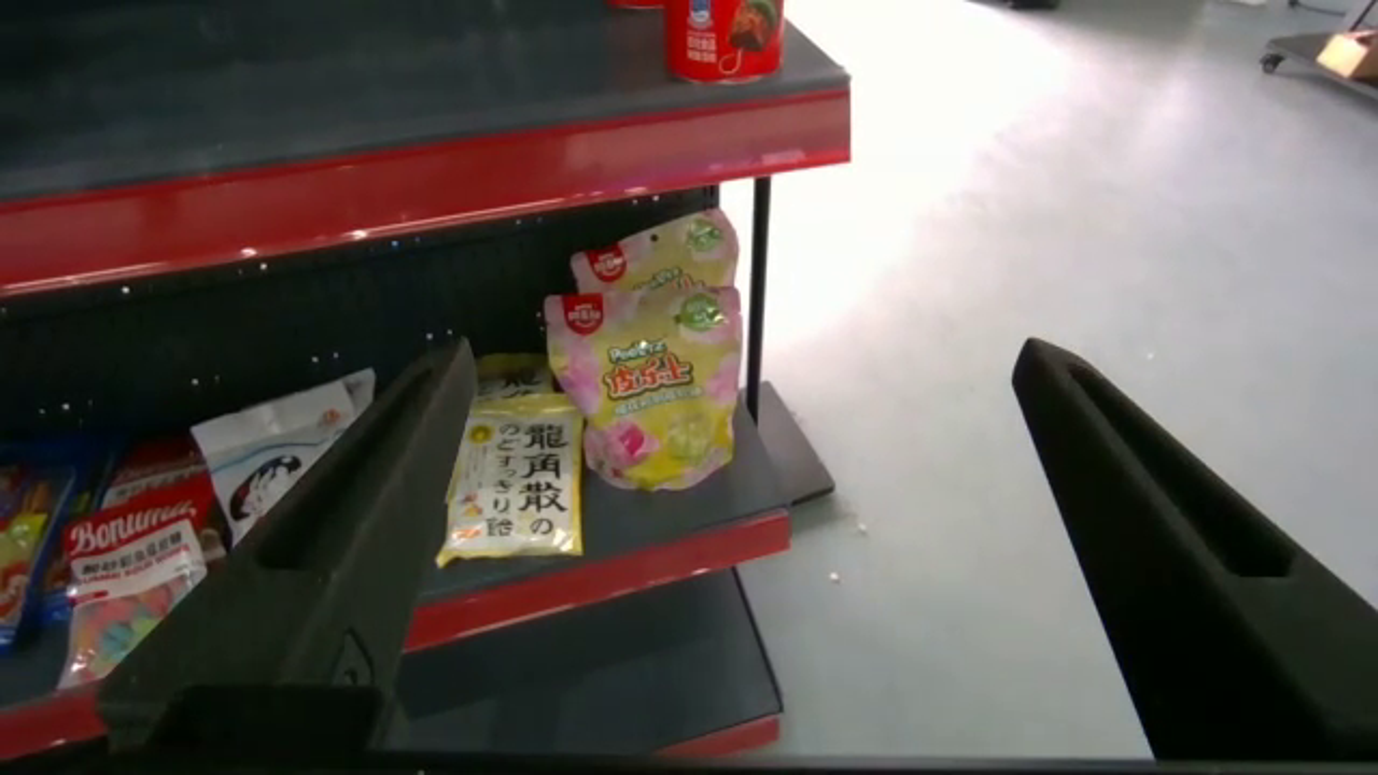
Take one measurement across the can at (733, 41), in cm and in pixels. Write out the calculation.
Physical size ≈ 6.0 cm
Edges: (668, 41), (782, 41)
Size in the image = 782 - 668 = 114 px
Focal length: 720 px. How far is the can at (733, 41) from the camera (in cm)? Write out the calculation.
Depth = focal length · physical size / size in the image = 720 · 6.0 / 114 = 37.9 cm
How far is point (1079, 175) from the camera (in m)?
2.153
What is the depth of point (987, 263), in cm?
189.1
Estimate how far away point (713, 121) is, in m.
0.374
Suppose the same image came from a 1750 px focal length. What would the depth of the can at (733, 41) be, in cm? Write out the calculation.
Depth = focal length · physical size / size in the image = 1750 · 6.0 / 114 = 92.1 cm
